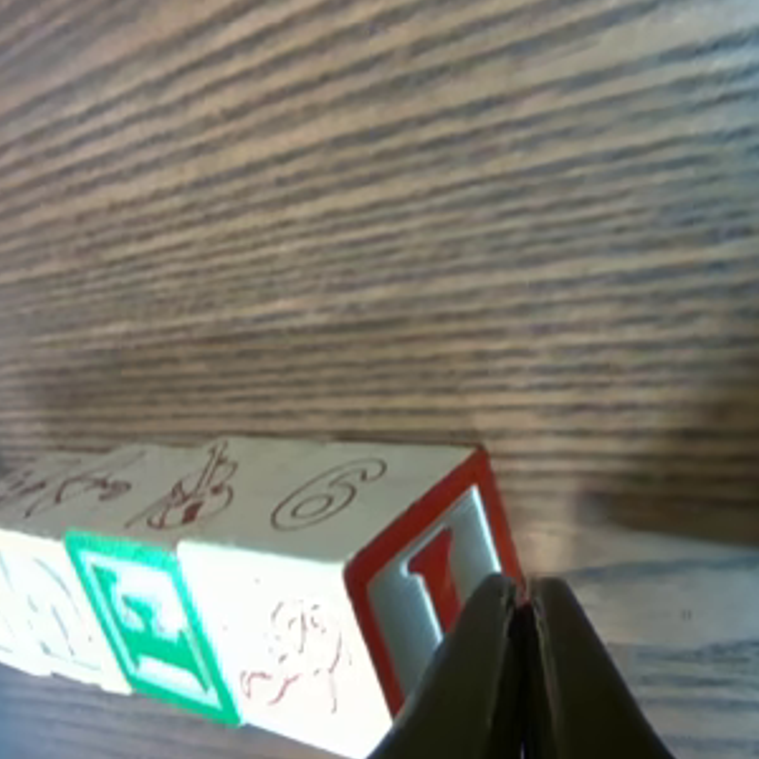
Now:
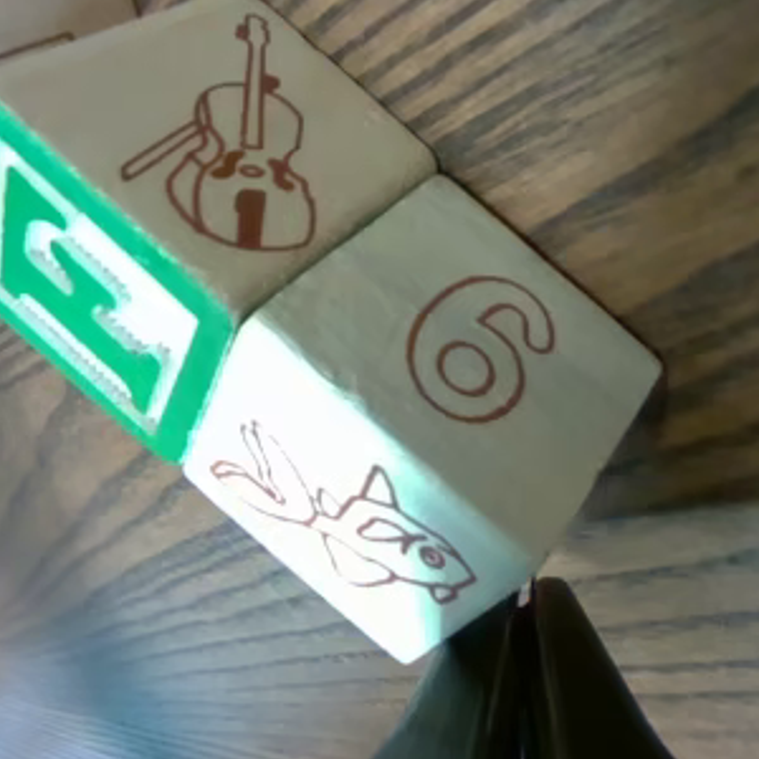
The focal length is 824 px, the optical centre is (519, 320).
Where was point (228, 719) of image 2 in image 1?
out of view
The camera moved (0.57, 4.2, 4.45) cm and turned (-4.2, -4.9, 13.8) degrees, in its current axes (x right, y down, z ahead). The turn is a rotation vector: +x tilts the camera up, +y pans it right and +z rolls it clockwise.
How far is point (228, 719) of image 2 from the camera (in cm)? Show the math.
In image 1: out of view, so can't triangulate
Estimated depth ≈ 22.6 cm
